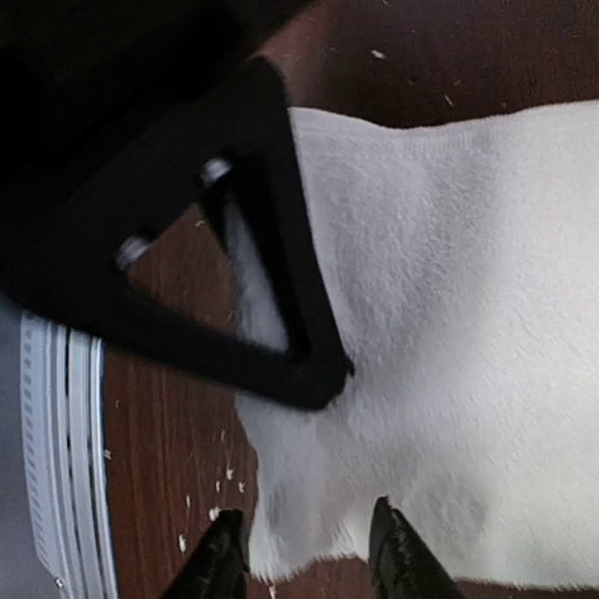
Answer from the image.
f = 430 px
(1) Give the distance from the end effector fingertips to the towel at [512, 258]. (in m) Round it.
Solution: It's 0.08 metres.
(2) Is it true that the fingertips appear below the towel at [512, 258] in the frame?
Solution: Yes.
